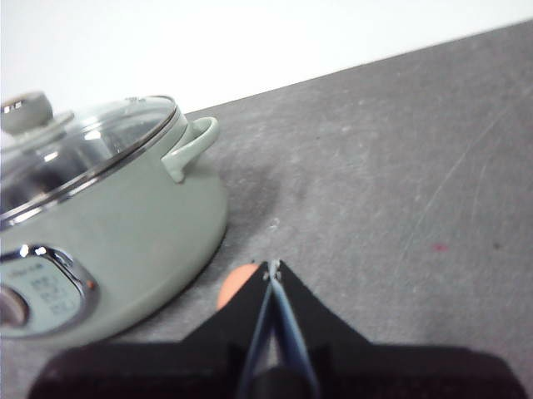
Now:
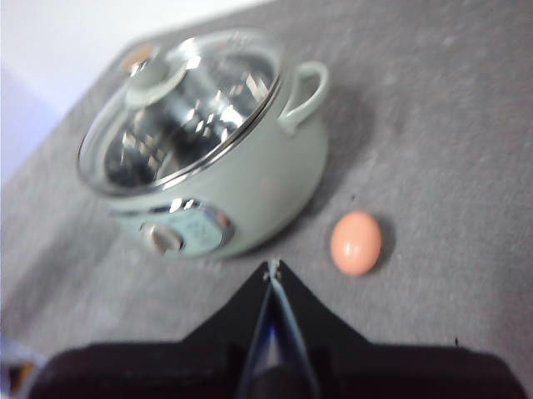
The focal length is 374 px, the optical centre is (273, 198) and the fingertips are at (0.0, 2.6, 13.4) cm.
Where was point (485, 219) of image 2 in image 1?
[385, 265]
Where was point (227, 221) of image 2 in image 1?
[92, 280]
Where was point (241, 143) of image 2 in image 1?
[112, 175]
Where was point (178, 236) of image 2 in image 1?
[21, 298]
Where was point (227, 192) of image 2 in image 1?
[92, 238]
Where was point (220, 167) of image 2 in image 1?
[83, 203]
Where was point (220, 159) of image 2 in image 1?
[83, 191]
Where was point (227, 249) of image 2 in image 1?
[92, 324]
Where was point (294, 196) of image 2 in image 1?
[181, 254]
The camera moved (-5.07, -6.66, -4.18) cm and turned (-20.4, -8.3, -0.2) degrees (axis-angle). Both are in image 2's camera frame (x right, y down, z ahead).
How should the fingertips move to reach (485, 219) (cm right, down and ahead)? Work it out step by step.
In image 1: (385, 265)
Lens distortion: small
With the camera's turn undone = (385, 265) rotated by (20.4, 8.3, 0.2) degrees = (448, 131)
Parallax in y = 131 - 219 = -88 px
Pixels from centre = 131 - 198 = -67 px
Depth = (focal length × move down - pixels from centre × move ahead) / parallax = (374 × (-6.66) - (-67) × (-4.18)) / (-88) = (-2490.84 - 280.06) / (-88) = -2770.9 / (-88) = 31.5 cm
Right of the camera ≈ 17.7 cm
Down from the camera ≈ 1.7 cm
Offset = (right, down, depth) - fingertips = (17.7, 1.7, 31.5) - (0.0, 2.6, 13.4) = (17.7, -0.9, 18.1) cm
Between the fingers? no
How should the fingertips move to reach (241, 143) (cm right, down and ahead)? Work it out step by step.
In image 1: (112, 175)
Lens distortion: small
With the camera's turn undone = (112, 175) rotated by (20.4, 8.3, 0.2) degrees = (163, 37)
Parallax in y = 37 - 143 = -106 px
Pixels from centre = 37 - 198 = -161 px
Depth = (focal length × move down - pixels from centre × move ahead) / parallax = (374 × (-6.66) - (-161) × (-4.18)) / (-106) = (-2490.84 - 672.98) / (-106) = -3163.82 / (-106) = 29.8 cm
Right of the camera = (x - centre x) × depth / focal length = (241 - 273) × 29.8 / 374 = -2.5 cm
Down from the camera = (y - centre y) × depth / focal length = (143 - 198) × 29.8 / 374 = -4.4 cm
Offset = (right, down, depth) - fingertips = (-2.5, -4.4, 29.8) - (0.0, 2.6, 13.4) = (-2.5, -7.0, 16.4) cm
Between the fingers? no
